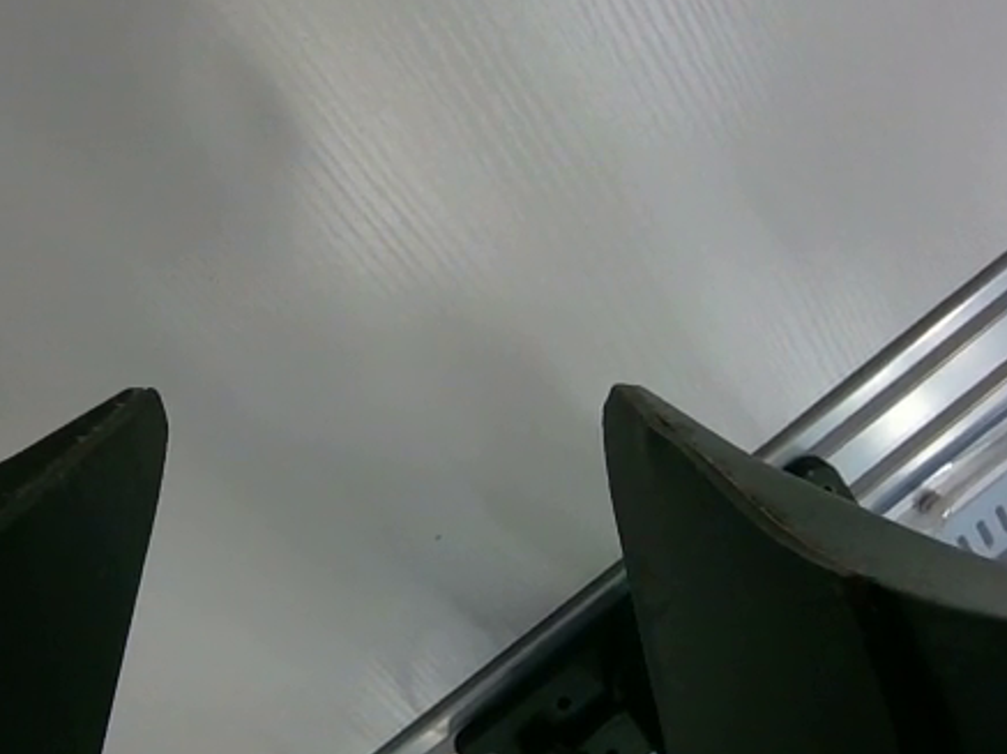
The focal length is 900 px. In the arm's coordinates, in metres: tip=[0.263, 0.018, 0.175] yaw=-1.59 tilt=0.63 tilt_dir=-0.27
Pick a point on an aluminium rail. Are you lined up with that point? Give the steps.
Aluminium rail: at (915, 411)
Going straight down, the gripper lands at: (300, 232)
Gap right in the picture ≈ 0.263 m
Gap up in the picture ≈ -0.091 m
Picture right, in the arm's axes = (cos(yaw), sin(yaw)) = (cos(-1.59), sin(-1.59)) = (-0.019, -1.000)
Picture up, in the arm's axes = (-sin(yaw), cos(yaw)) = (1.000, -0.019)
Move = gap right × picture right + gap up × picture up = 0.263 × (-0.019, -1.000) + (-0.091) × (1.000, -0.019) = (-0.096, -0.261) m
Goal = tip + move = (0.263, 0.018) + (-0.096, -0.261) = (0.167, -0.243) m
Distance to move = √((-0.096)² + (-0.261)²) = 0.278 m
Lined up (within 0.02 m)? 0.278 ≥ 0.02, so no
